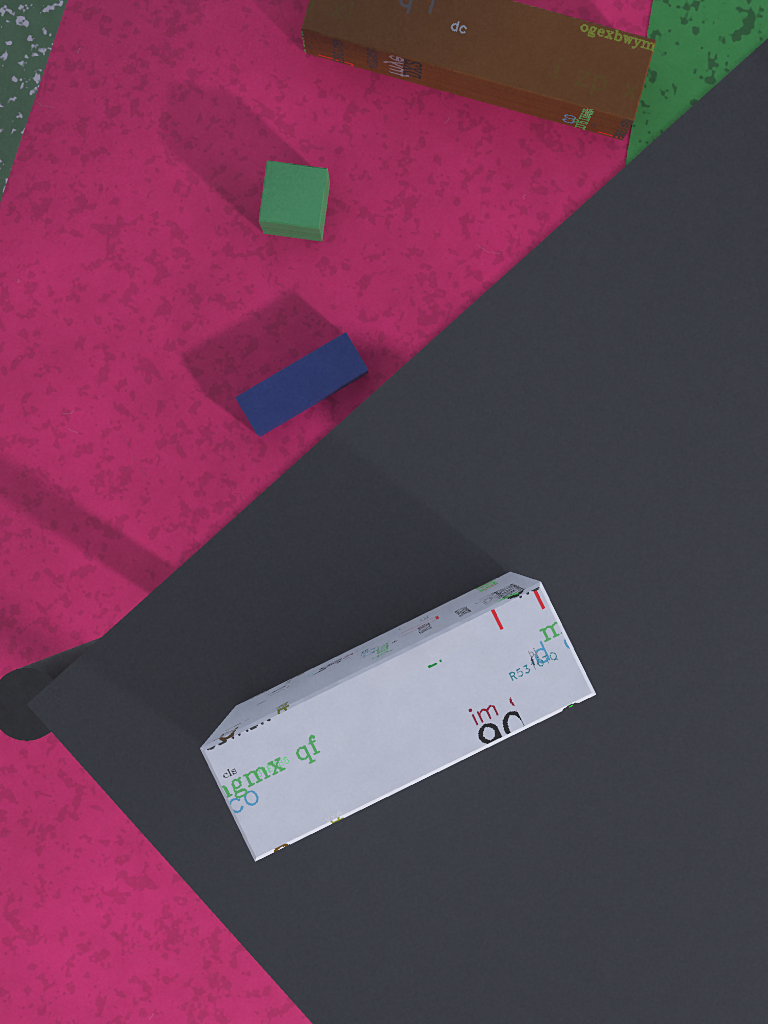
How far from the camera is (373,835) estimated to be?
14.64 inches

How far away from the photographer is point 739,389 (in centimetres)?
37.4

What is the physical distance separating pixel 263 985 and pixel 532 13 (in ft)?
1.84

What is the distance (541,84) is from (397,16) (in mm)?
87

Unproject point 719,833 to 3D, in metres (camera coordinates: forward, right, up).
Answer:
(0.372, 0.091, -0.088)

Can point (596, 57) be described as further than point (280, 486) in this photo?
Yes

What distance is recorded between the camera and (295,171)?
2.454 ft

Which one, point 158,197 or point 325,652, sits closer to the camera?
point 325,652

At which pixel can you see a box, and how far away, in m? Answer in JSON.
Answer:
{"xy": [491, 55], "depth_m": 0.743}

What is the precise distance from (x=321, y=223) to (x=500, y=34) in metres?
0.14

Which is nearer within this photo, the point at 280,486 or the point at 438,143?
the point at 280,486

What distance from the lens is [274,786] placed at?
298 millimetres

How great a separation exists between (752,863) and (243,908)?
0.14 m

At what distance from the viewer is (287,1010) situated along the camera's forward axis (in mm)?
775

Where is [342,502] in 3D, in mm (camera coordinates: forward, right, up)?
(373, -11, 3)

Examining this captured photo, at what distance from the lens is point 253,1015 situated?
775 mm

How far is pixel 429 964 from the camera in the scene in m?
0.37

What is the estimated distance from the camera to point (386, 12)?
744mm
